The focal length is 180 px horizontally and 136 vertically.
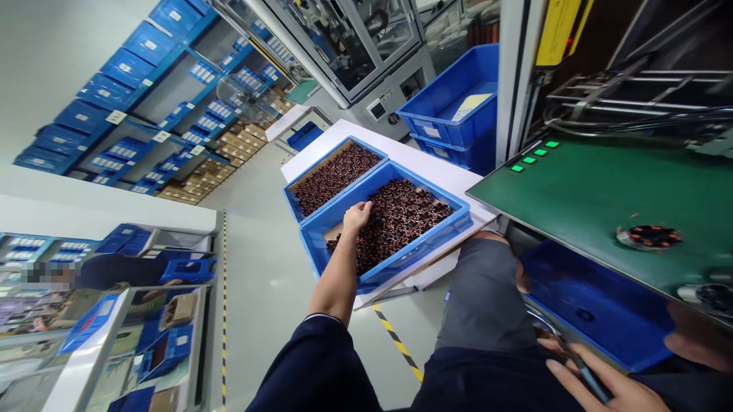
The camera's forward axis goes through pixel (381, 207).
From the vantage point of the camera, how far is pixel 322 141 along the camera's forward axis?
1.35m

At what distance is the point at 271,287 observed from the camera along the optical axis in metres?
1.86

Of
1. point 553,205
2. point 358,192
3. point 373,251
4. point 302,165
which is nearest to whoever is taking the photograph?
point 553,205

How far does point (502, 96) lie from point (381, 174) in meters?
0.39

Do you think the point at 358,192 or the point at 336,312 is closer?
the point at 336,312

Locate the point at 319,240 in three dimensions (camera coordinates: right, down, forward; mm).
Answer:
(-235, 166, 679)

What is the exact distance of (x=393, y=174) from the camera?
640 millimetres

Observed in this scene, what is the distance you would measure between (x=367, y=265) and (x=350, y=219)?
0.19 meters

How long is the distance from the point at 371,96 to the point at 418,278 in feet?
5.43

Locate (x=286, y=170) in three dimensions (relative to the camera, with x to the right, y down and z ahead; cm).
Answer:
(-72.0, -37.9, 135.1)

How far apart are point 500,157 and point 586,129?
0.20 meters

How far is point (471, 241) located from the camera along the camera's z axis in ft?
1.73

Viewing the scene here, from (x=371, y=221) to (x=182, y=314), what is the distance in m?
3.32

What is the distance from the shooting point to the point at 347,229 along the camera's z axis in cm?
50.6

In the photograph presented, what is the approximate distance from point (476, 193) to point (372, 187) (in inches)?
13.35

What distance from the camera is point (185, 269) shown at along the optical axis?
9.094 ft

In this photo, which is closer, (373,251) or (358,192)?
(373,251)

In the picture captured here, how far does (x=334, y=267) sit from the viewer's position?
0.43 m

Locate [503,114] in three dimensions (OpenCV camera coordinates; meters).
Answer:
(0.289, -0.296, 0.427)

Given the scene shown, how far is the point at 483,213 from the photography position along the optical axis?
0.54 m

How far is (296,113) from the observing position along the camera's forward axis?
1.79 metres

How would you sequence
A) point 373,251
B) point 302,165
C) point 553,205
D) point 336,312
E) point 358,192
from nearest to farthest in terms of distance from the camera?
point 336,312 → point 553,205 → point 373,251 → point 358,192 → point 302,165

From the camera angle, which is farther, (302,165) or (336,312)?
(302,165)
